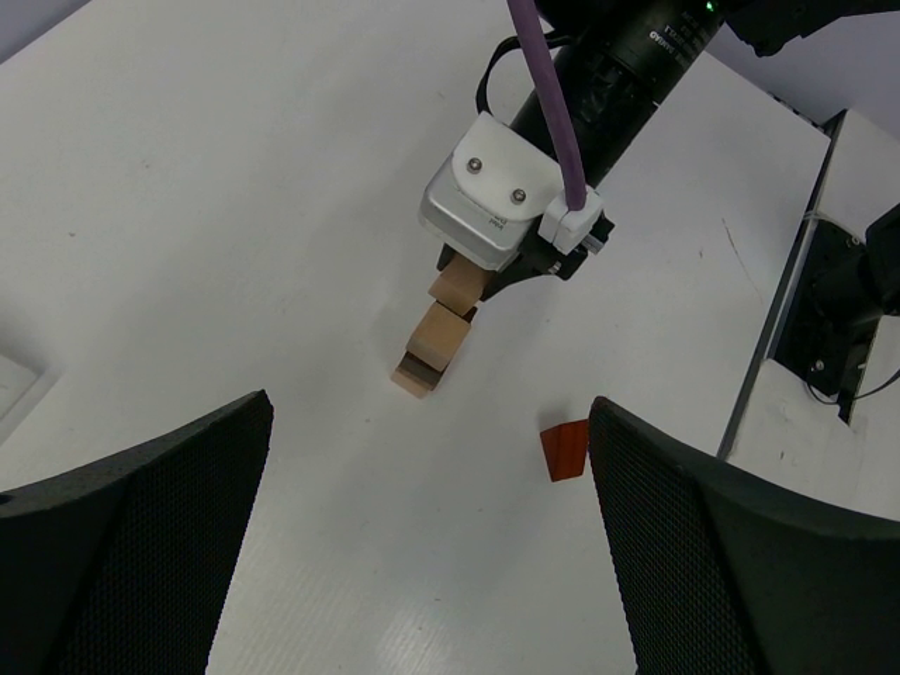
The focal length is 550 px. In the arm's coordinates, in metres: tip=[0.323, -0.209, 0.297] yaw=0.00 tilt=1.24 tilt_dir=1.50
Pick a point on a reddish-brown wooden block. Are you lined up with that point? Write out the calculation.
Reddish-brown wooden block: pixel (564, 442)
Spot straight below the gripper: (360, 493)
Offset right in the image ≈ 0.156 m
Offset up in the image ≈ 0.042 m
Image right, in the arm's axes = (cos(yaw), sin(yaw)) = (cos(0.00), sin(0.00)) = (1.000, 0.000)
Image up, in the arm's axes = (-sin(yaw), cos(yaw)) = (0.000, 1.000)
Move = offset right × image right + offset up × image up = 0.156 × (1.000, 0.000) + 0.042 × (0.000, 1.000) = (0.156, 0.042) m
Goal = tip + move = (0.323, -0.209) + (0.156, 0.042) = (0.479, -0.167) m
Length of the move = √(0.156² + 0.042²) = 0.162 m
Lined up (within 0.02 m)? 0.162 ≥ 0.02, so no
